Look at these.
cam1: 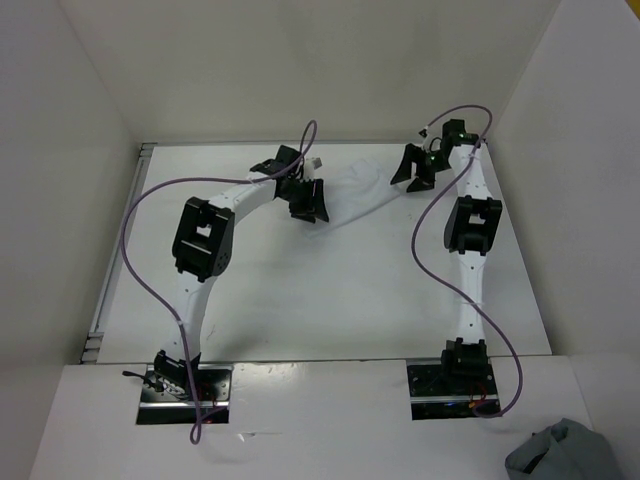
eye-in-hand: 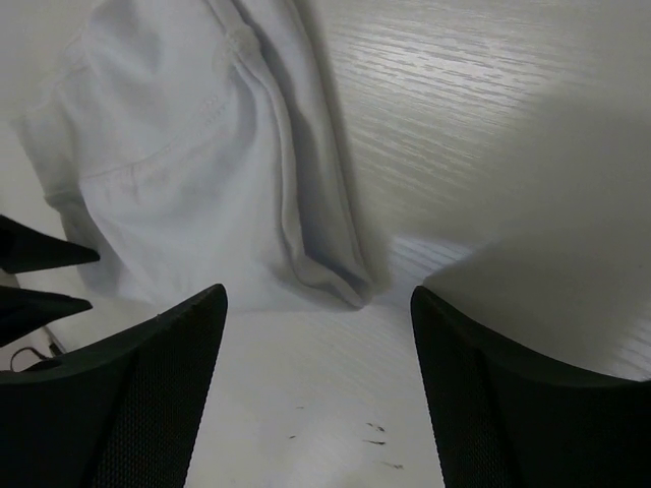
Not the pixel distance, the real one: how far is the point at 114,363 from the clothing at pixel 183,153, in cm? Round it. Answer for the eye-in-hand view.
They're about 14 cm apart.
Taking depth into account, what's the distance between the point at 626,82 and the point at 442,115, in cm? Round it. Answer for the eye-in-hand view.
Close to 4 cm.
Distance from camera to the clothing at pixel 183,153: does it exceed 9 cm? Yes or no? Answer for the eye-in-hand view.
yes
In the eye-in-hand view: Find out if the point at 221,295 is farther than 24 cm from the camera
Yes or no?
no
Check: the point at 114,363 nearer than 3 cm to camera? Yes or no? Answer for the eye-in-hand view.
no
